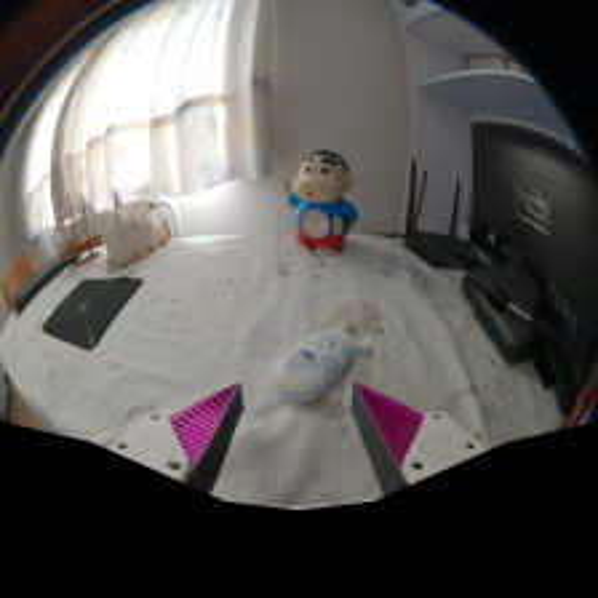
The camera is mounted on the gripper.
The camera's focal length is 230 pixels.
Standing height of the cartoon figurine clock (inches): 8
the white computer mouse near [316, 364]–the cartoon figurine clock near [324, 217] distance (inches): 13
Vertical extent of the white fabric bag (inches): 5
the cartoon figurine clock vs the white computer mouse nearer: white computer mouse
